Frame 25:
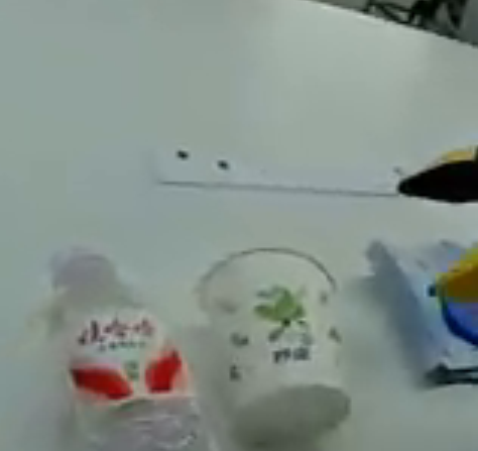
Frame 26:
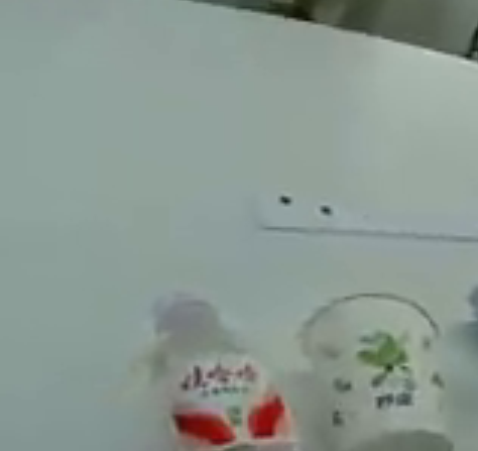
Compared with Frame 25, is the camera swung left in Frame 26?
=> yes
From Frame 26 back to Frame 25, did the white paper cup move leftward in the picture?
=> yes
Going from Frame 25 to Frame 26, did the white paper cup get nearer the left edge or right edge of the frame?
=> right edge
